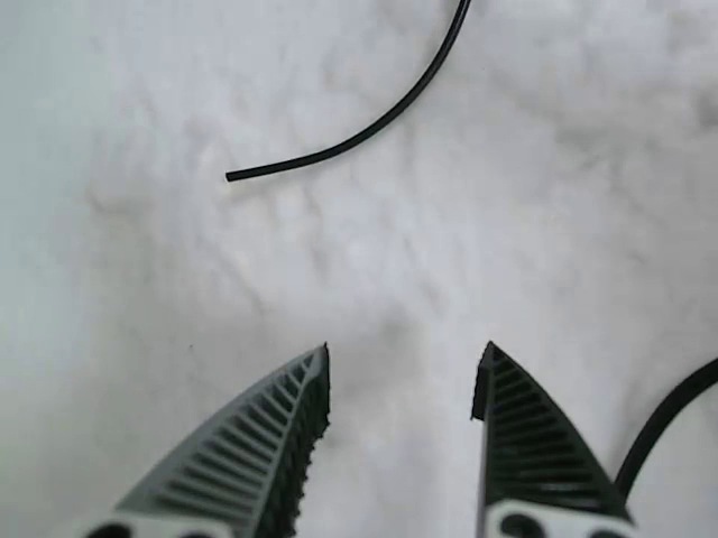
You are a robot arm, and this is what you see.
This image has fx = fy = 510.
In this image, the depth of the point at 717,213 is roughly 5.2 in.
Out of the point at 703,334 and the point at 64,196, the one further from the camera is the point at 64,196.
The range from the camera to the point at 591,157 is 5.4 in.
The point at 251,59 lies at a distance from the point at 334,250 of about 2.5 in.
